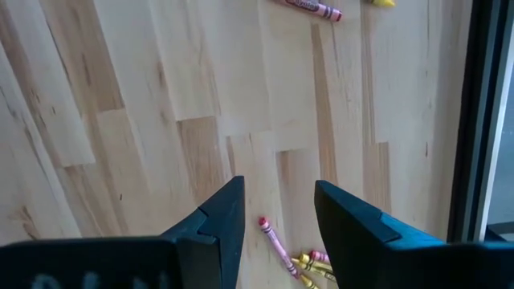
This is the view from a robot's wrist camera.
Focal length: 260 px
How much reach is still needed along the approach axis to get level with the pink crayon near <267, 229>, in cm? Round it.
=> 14 centimeters.
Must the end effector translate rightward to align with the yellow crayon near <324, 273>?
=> Yes.
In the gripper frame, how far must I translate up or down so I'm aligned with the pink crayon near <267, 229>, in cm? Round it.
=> Down: 13 centimeters.
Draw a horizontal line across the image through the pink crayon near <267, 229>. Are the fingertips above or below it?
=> Above.
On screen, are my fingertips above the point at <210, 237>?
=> Yes.
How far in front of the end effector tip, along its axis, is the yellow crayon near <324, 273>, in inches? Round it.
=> 5 inches.
